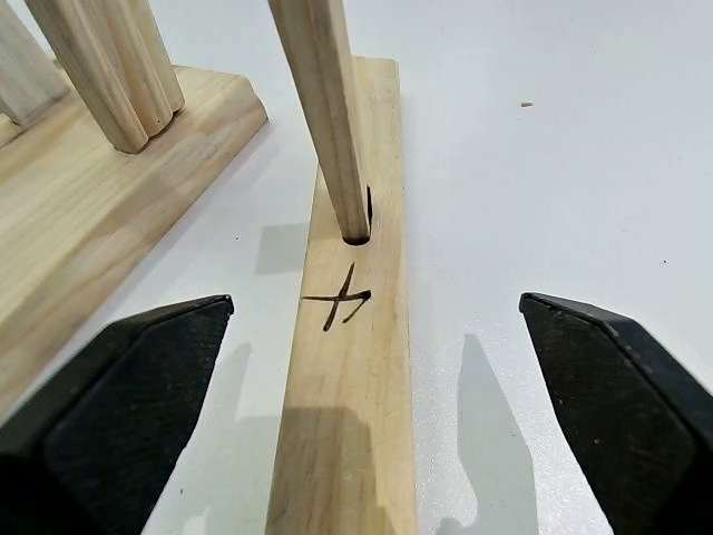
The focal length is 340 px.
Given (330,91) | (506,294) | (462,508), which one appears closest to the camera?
(330,91)

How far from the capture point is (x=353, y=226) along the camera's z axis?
0.112 meters

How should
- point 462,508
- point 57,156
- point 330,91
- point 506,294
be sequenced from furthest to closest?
point 57,156 → point 506,294 → point 462,508 → point 330,91

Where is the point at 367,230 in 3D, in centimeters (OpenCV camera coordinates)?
(-0.1, -1.8, 11.5)

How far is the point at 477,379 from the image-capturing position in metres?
0.118

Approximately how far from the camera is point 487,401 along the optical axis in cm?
11.5

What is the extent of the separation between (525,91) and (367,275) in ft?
0.519

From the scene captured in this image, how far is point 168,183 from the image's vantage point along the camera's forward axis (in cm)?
16.3

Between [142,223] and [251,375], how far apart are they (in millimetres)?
92

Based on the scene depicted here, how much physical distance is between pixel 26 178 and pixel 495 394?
0.231 metres

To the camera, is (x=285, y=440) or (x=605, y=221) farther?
(x=605, y=221)

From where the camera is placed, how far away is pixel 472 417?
11.3 cm

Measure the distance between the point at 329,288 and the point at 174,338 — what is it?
47mm

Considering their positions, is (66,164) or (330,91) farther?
(66,164)

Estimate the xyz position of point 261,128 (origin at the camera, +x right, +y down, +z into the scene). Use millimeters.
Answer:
(-66, -94, 204)

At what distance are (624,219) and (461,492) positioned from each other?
5.04 inches

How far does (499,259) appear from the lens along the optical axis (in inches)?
5.52

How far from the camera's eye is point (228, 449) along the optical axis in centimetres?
11.6

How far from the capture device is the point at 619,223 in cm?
14.3

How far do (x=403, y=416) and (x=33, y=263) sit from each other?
153mm

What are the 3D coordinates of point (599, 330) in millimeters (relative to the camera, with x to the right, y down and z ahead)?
(45, 9, 67)

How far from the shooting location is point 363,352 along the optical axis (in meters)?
0.098
